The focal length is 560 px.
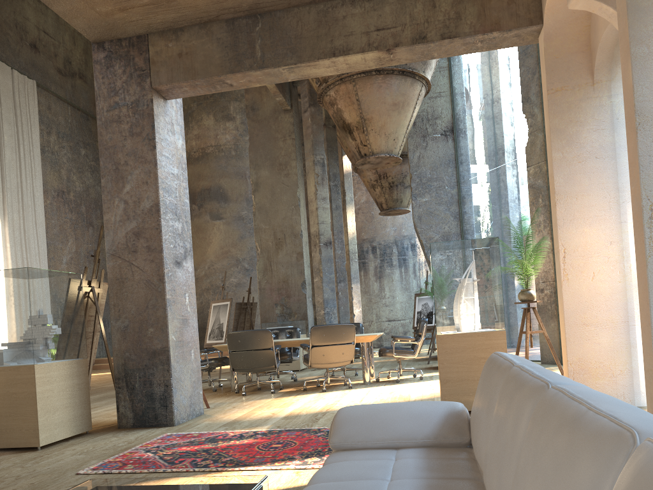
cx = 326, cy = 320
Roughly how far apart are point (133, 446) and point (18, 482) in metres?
1.02

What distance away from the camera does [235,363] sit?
25.0ft

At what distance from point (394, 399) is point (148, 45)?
14.5 ft

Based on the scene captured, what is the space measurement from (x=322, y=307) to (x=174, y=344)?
19.7 feet

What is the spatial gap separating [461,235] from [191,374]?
7.10 metres

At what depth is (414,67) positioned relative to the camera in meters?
9.12

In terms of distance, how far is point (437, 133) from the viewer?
11308 mm

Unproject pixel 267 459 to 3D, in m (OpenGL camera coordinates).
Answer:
(-0.40, -0.93, -3.76)

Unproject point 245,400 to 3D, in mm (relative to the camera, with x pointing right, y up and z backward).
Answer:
(-1023, -1009, -7054)

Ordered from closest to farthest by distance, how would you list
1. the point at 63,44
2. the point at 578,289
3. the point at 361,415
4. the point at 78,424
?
the point at 361,415, the point at 578,289, the point at 78,424, the point at 63,44

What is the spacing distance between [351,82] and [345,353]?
4.61 metres

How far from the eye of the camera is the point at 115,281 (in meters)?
5.57

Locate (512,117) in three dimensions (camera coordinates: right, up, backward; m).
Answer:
(8.62, 9.44, -25.98)

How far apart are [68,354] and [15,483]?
53743 millimetres

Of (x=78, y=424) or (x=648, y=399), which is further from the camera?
(x=78, y=424)

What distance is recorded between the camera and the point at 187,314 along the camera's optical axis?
5917mm

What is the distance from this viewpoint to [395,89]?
359 inches

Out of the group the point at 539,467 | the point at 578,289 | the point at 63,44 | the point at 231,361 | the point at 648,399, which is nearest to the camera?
the point at 539,467

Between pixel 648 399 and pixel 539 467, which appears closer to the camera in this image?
pixel 539 467

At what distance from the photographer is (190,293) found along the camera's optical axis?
19.8 ft

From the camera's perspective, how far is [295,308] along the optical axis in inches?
487

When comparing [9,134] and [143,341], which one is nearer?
[143,341]

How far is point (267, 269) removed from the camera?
12488mm
